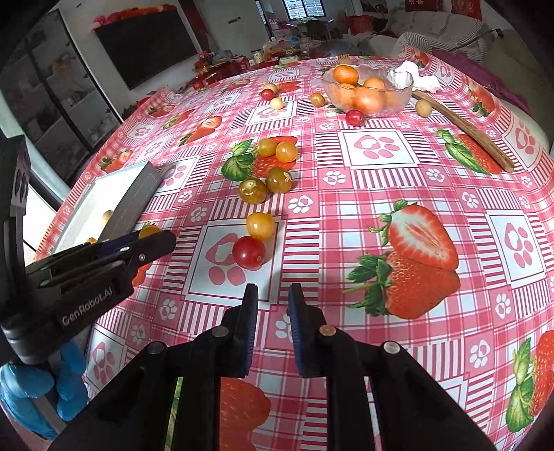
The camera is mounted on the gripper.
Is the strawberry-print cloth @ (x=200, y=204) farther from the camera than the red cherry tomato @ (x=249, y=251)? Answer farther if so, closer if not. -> Farther
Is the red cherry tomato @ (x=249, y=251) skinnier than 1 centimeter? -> No
